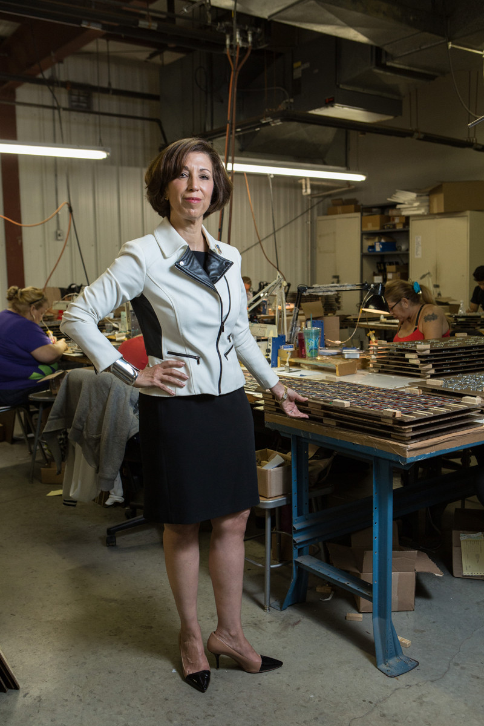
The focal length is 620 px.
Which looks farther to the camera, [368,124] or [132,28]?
[368,124]

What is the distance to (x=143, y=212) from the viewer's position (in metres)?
7.92

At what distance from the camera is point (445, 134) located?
7.93 meters

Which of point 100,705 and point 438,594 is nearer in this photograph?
point 100,705

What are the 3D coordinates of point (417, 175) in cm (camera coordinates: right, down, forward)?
(236, -252, 837)

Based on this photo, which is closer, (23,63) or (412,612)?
(412,612)

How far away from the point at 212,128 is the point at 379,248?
2.78 metres

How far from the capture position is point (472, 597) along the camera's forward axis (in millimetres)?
2363

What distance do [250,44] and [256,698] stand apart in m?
3.83

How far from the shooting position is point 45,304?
14.1 feet

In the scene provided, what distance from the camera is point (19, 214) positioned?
277 inches

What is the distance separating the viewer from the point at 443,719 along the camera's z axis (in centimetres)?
168

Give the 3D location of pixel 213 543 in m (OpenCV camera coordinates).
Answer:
(-0.09, 0.54, 1.87)

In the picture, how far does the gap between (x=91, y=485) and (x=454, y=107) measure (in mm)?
7014

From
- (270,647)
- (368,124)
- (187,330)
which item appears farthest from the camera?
(368,124)

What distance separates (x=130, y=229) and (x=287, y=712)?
269 inches

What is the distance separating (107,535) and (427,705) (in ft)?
5.37

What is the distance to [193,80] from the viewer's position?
719 cm

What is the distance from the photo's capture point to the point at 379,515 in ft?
6.29

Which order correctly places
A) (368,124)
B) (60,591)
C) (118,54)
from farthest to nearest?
(118,54), (368,124), (60,591)

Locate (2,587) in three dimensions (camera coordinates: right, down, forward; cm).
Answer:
(-97, 91, 253)

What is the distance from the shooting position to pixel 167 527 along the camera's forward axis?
6.00 feet

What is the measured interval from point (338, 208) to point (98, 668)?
7824 mm
